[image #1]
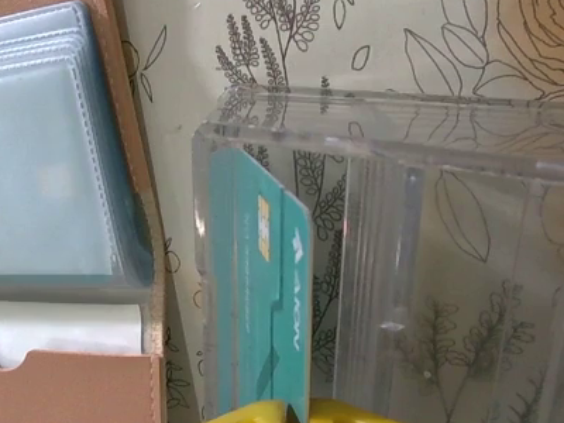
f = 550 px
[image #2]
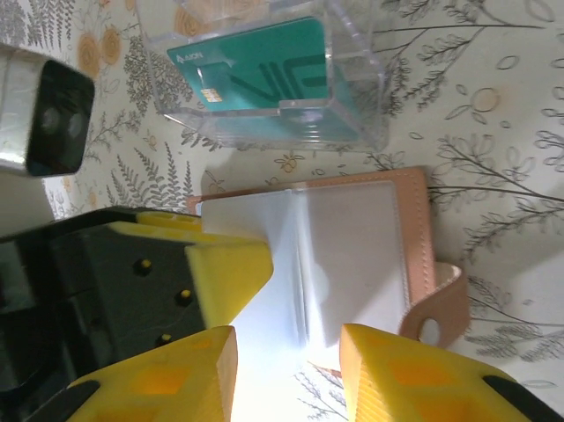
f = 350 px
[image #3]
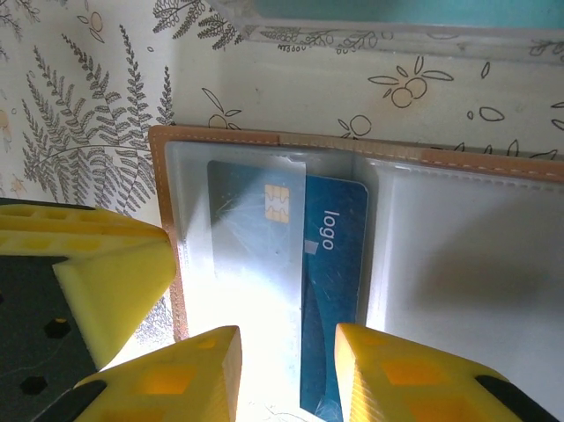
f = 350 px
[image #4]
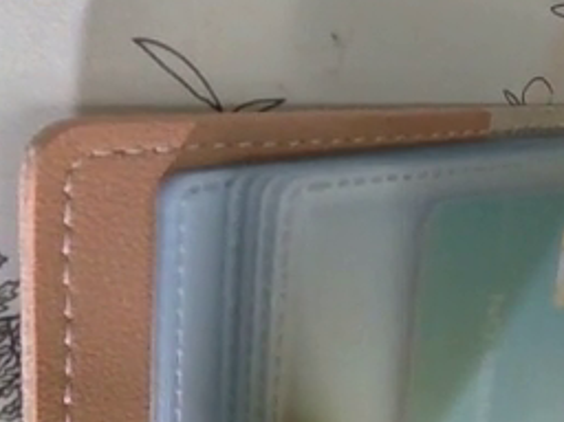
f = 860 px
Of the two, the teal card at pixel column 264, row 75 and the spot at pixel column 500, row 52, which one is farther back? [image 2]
teal card at pixel column 264, row 75
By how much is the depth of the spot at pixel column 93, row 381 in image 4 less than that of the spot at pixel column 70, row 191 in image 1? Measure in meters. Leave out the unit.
0.051
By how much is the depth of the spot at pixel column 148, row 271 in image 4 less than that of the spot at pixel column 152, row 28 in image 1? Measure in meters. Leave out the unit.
0.048
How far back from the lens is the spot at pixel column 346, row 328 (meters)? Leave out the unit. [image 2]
0.087
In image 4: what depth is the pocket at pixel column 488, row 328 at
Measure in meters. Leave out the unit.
0.101
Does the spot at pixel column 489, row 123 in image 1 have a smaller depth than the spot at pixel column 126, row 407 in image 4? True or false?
False.
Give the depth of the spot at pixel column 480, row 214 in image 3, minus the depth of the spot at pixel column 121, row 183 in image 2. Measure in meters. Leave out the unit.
-0.217
